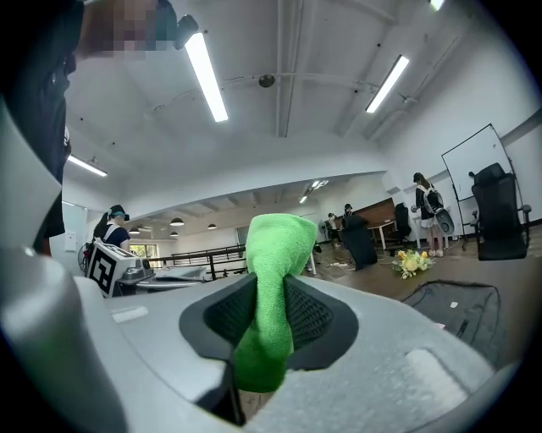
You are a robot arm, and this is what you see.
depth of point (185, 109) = 170.4 centimeters
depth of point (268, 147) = 265.6 centimeters
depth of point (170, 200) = 242.1 centimeters
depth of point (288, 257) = 10.4 centimeters
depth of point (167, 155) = 259.1 centimeters
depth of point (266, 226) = 12.1 centimeters
